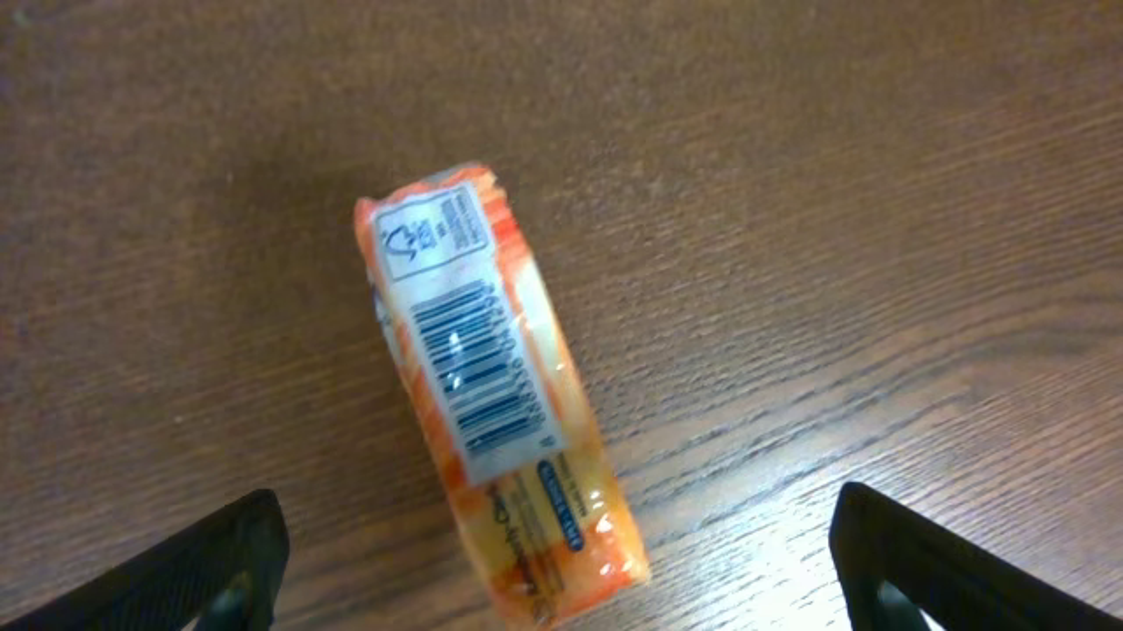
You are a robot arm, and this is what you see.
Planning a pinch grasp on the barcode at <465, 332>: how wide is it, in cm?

1.3 centimeters.

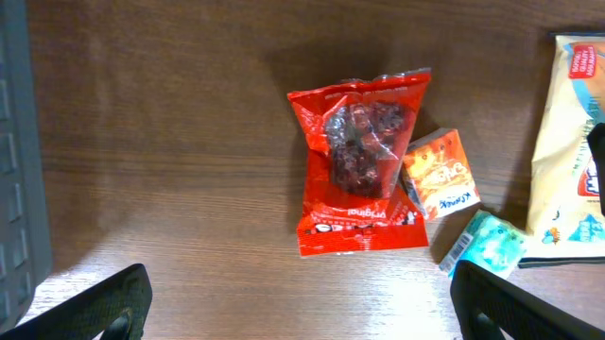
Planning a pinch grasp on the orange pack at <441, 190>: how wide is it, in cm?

5.7 centimeters.

